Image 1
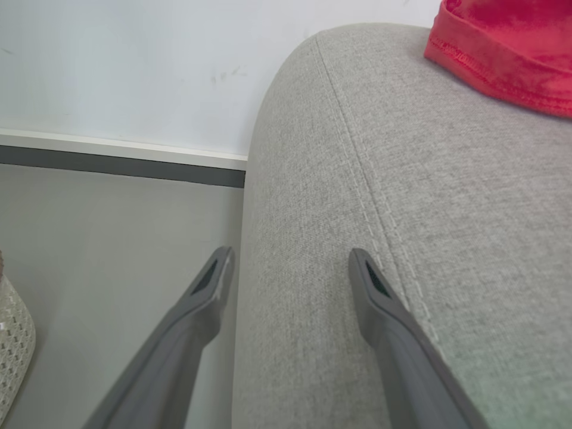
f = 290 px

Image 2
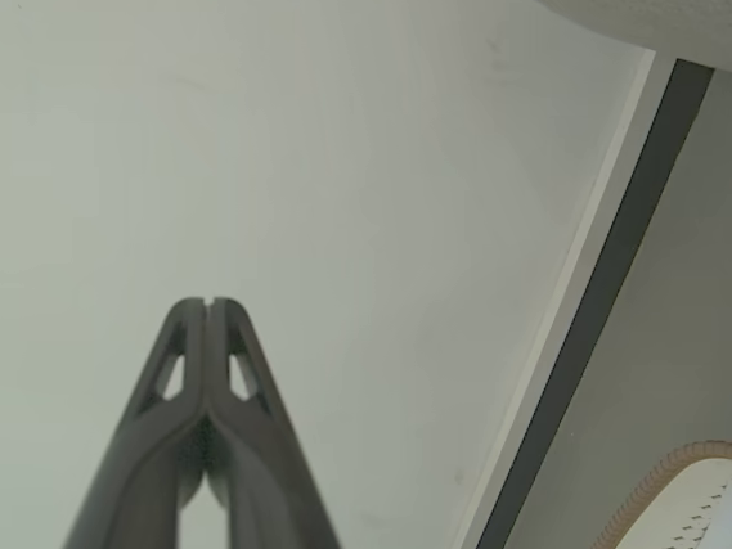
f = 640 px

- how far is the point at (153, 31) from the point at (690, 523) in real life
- Approx. 0.537 m.
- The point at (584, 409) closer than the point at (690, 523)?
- No.
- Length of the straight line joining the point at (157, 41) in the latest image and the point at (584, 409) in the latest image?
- Approx. 0.613 m.
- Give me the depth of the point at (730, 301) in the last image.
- Approx. 0.624 m.
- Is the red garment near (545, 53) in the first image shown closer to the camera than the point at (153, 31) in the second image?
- Yes.
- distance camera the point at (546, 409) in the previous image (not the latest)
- Approx. 0.057 m.
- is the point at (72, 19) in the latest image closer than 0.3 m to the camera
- No.
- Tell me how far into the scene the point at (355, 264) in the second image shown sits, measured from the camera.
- Approx. 0.628 m.
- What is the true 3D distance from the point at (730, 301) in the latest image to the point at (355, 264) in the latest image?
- Approx. 0.326 m.
